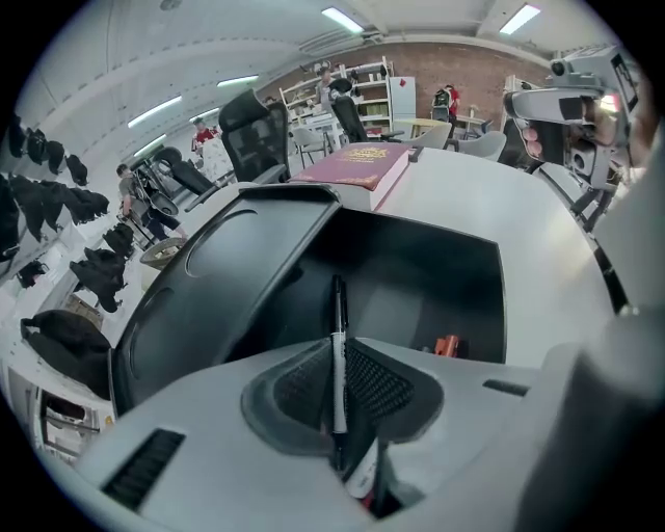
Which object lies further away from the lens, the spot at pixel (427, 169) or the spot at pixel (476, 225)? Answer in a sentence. I'd go with the spot at pixel (427, 169).
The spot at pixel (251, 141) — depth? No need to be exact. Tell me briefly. Roughly 687 mm from the viewpoint.
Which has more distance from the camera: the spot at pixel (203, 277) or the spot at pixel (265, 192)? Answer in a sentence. The spot at pixel (265, 192) is the farther one.
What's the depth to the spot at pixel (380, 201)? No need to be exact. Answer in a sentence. The spot at pixel (380, 201) sits about 218 mm away.
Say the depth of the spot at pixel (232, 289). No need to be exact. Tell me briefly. 84 mm, roughly.
